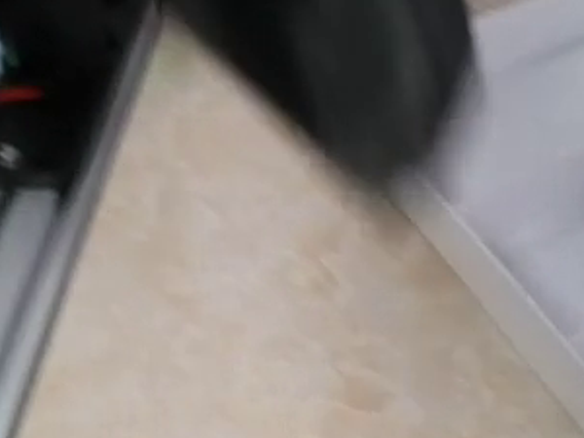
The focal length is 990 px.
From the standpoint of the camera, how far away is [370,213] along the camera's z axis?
0.453 m

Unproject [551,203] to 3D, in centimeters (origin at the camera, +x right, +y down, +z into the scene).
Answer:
(11.7, -0.7, 44.1)

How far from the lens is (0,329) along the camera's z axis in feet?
1.424

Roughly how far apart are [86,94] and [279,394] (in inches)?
8.79

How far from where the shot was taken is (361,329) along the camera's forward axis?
0.413 m

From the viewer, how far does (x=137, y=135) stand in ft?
1.703

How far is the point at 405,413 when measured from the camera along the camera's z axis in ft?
1.253

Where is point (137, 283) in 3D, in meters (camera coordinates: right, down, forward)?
(-0.070, 0.029, 0.446)

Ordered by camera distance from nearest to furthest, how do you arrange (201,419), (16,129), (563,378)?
(563,378), (201,419), (16,129)

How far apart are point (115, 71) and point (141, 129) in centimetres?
5.0

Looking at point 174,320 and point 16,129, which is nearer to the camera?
point 174,320

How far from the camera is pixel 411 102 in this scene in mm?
79

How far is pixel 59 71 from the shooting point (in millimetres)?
538

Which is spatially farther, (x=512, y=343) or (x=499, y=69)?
(x=499, y=69)

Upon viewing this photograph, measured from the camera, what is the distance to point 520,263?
42.6cm

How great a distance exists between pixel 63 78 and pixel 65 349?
0.595 ft

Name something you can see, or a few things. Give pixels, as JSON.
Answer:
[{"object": "white compartment tray", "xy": [540, 294]}]

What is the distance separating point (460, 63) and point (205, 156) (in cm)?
42.6
